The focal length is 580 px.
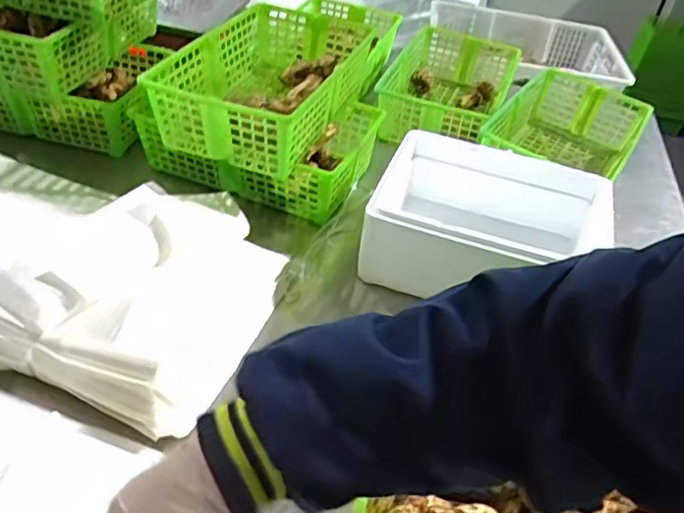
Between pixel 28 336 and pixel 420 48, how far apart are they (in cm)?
84.5

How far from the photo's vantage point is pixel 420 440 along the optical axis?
336mm

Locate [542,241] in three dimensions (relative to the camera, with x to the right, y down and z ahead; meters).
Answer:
(0.295, -0.023, 0.844)

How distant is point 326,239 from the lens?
0.81 meters

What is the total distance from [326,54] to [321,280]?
0.36m

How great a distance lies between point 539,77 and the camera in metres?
1.09

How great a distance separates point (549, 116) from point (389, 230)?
20.97 inches

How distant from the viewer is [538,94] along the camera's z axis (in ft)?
3.46

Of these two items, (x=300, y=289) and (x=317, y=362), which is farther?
(x=300, y=289)

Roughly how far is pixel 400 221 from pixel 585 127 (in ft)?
1.72

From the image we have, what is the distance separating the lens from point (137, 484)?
33.7cm

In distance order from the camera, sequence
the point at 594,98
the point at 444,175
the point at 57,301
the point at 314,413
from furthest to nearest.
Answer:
the point at 594,98 → the point at 444,175 → the point at 57,301 → the point at 314,413

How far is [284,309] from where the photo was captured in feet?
2.42

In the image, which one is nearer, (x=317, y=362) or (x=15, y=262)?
(x=317, y=362)

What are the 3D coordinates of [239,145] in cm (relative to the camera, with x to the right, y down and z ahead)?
(-12.5, -13.6, 71.6)

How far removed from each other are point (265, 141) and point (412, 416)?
451 millimetres

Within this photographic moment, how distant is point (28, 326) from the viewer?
575mm

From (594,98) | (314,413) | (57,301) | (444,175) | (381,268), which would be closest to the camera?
(314,413)

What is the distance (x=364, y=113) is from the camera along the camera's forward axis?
0.87 metres

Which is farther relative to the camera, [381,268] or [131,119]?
[131,119]

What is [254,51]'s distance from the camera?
3.005 ft

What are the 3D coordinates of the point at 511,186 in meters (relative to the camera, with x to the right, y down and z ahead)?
(0.240, -0.100, 0.812)

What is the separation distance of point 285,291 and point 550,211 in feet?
1.28
